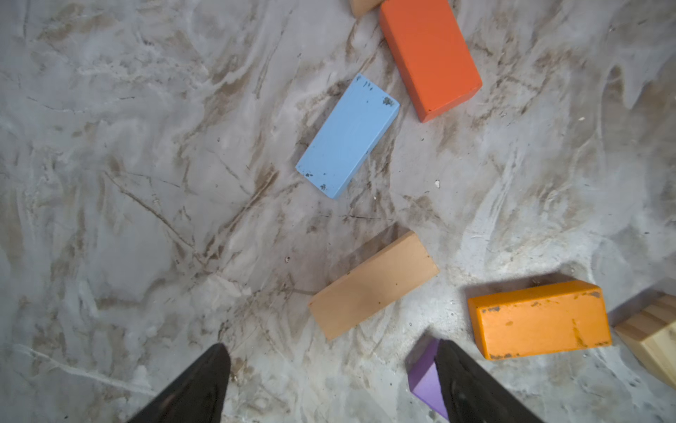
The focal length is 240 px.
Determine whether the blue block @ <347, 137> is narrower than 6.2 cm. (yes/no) Yes
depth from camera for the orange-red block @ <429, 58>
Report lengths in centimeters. 12.3
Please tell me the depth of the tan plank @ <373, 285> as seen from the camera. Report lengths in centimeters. 13.6
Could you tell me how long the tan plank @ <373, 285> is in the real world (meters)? 0.075
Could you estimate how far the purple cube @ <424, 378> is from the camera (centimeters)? 13.4
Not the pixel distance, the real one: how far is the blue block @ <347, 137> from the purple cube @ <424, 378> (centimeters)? 13.3
